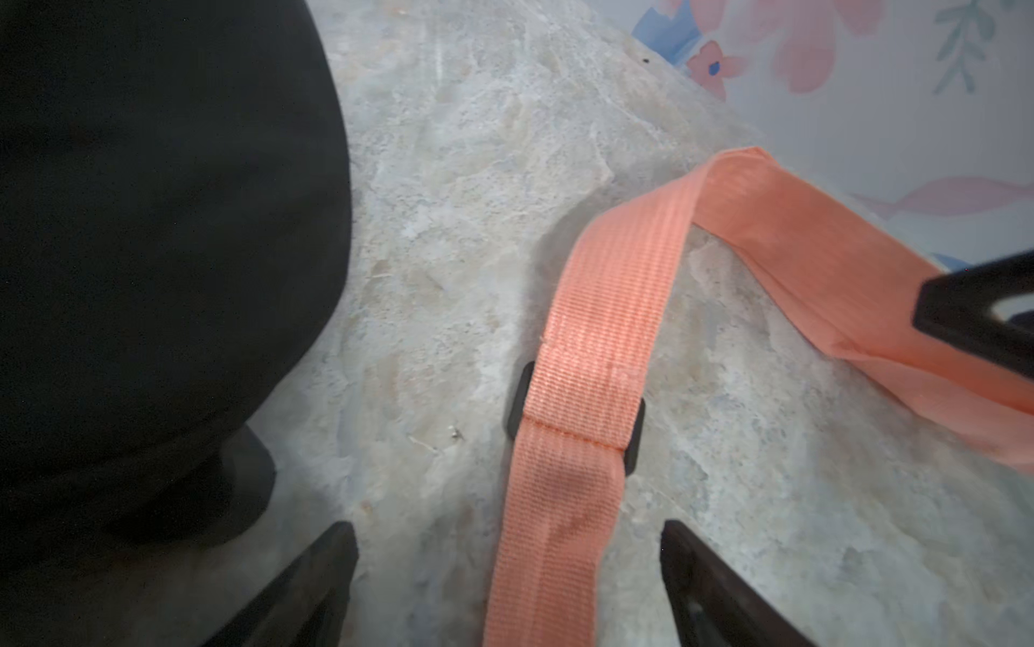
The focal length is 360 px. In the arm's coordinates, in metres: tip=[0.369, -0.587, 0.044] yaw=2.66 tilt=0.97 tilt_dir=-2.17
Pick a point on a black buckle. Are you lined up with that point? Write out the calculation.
Black buckle: pixel (517, 402)
Where the gripper would land if lowered straight down: (499, 535)
Gap right in the image ≈ 0.006 m
Gap up in the image ≈ 0.040 m
Image right, in the arm's axes = (cos(yaw), sin(yaw)) = (cos(2.66), sin(2.66)) = (-0.886, 0.463)
Image up, in the arm's axes = (-sin(yaw), cos(yaw)) = (-0.463, -0.886)
Move = gap right * image right + gap up * image up = 0.006 * (-0.886, 0.463) + 0.040 * (-0.463, -0.886) = (-0.024, -0.033) m
Goal = tip + move = (0.369, -0.587) + (-0.024, -0.033) = (0.345, -0.620) m
Distance to move = sqrt((-0.024)^2 + (-0.033)^2) = 0.041 m
Lined up (within 0.02 m)? 0.041 >= 0.02, so no
